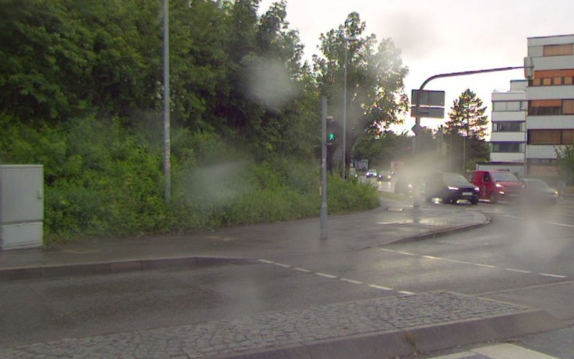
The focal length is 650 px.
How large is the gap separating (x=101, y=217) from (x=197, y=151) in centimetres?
632

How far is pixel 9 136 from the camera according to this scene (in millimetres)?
15129

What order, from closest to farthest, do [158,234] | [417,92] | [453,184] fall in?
[158,234] → [417,92] → [453,184]

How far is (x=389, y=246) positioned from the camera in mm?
13480

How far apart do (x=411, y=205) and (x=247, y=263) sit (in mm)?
15183

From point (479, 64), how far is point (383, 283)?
902 inches

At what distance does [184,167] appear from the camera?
17.9 m

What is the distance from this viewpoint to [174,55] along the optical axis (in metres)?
19.3

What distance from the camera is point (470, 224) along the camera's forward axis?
729 inches

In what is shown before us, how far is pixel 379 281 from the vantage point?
8965 mm

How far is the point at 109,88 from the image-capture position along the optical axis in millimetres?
20230

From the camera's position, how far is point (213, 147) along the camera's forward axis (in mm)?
19994

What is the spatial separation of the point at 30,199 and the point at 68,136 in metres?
3.44

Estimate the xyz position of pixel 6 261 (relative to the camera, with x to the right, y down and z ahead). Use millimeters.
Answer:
(-3972, 1130, 9761)

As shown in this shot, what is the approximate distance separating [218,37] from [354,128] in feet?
79.2

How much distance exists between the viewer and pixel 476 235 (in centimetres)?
1604

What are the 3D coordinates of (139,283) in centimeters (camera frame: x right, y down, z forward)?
(-333, 229, 1522)

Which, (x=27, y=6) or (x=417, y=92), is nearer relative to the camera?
(x=27, y=6)

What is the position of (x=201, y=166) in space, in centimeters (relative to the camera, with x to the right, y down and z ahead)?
(-240, -36, 1878)

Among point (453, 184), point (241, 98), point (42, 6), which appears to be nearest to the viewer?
point (42, 6)

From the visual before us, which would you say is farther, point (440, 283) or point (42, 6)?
point (42, 6)

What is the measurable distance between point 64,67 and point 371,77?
3470cm

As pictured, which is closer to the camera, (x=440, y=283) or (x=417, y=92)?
(x=440, y=283)
